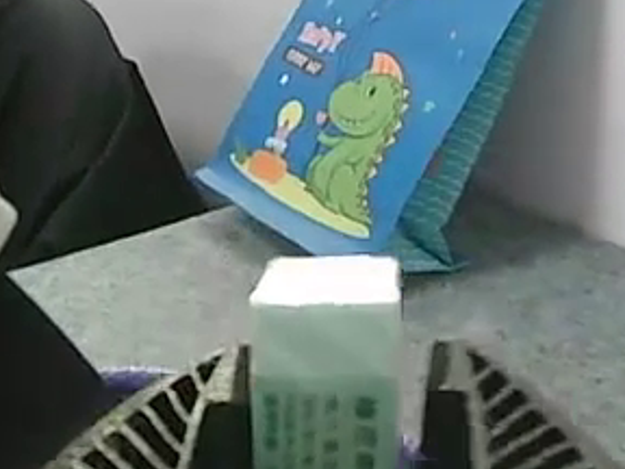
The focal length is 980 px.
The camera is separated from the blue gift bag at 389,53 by 0.587 m.
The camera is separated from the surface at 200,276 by 0.595 m.
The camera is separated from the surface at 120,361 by 0.507 m.
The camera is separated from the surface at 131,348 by 0.519 m.
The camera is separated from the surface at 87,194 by 0.764 m.
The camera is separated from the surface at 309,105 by 0.624 m.
